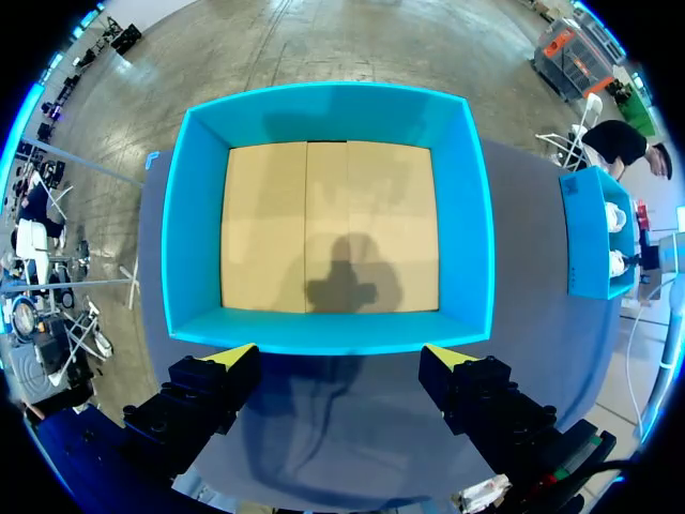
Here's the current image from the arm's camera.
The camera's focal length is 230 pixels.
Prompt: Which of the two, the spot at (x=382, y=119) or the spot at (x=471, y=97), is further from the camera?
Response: The spot at (x=471, y=97)

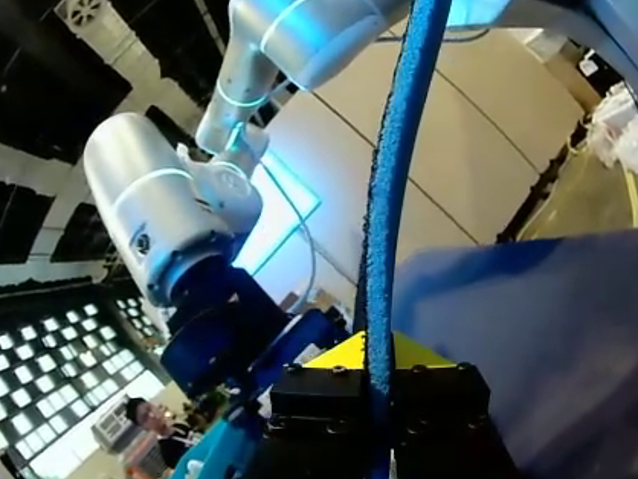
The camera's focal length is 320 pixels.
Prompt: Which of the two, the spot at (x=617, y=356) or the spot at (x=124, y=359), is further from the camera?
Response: The spot at (x=124, y=359)

